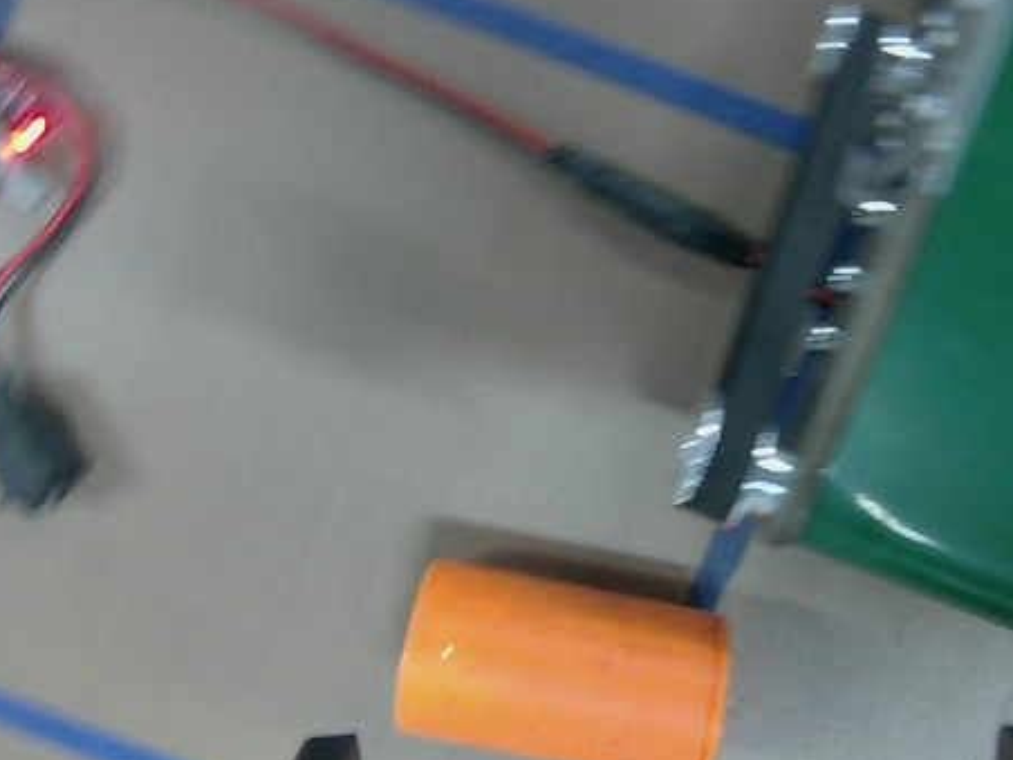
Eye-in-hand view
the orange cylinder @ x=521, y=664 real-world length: 8 cm.
